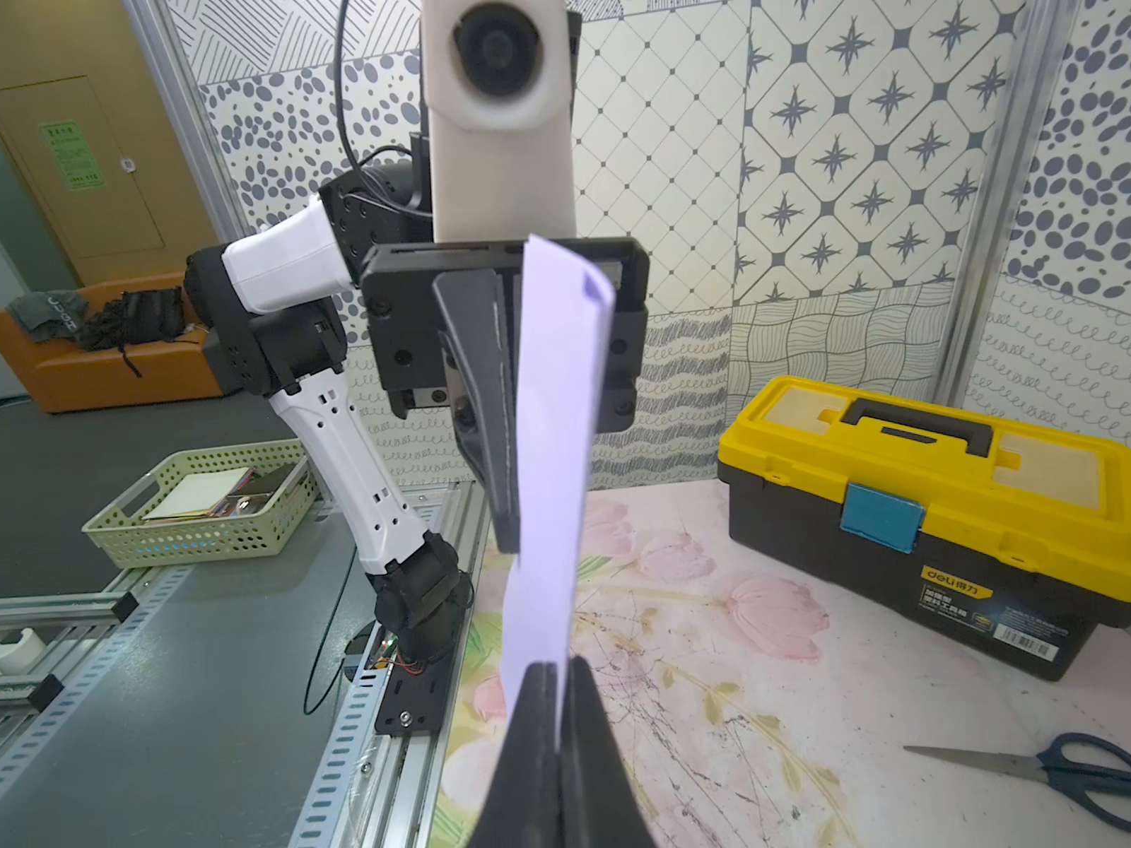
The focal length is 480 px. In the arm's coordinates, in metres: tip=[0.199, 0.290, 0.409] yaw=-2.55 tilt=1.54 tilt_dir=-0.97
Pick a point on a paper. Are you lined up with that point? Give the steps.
Paper: pixel (541, 598)
Spot straight below the gripper: (555, 685)
Gap right in the picture: about -0.001 m
Gap up in the picture: about 0.006 m
Picture right, in the arm's axes = (cos(yaw), sin(yaw)) = (cos(-2.55), sin(-2.55)) = (-0.830, -0.558)
Picture up, in the arm's axes = (-sin(yaw), cos(yaw)) = (0.558, -0.830)
Move = gap right * picture right + gap up * picture up = -0.001 * (-0.830, -0.558) + 0.006 * (0.558, -0.830) = (0.004, -0.004) m
Target = tip + move = (0.199, 0.290) + (0.004, -0.004) = (0.203, 0.286) m
Distance to move = sqrt(0.004^2 + (-0.004)^2) = 0.006 m
Lined up (within 0.02 m)? 0.006 < 0.02, so yes
